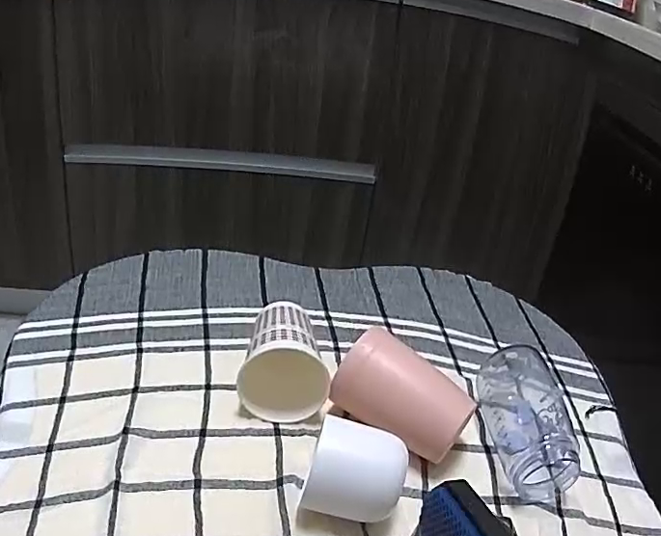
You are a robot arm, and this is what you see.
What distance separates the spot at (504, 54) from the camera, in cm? Estimated at 102.0 cm.
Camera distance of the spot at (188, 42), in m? Looks like 0.954 m.
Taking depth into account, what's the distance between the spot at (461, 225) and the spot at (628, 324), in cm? approx 40.8 cm
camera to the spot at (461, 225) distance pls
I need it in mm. Roughly 1203 mm from the viewpoint.
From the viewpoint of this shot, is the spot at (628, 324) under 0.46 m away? Nope
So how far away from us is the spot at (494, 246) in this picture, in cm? Close to 123.2 cm.
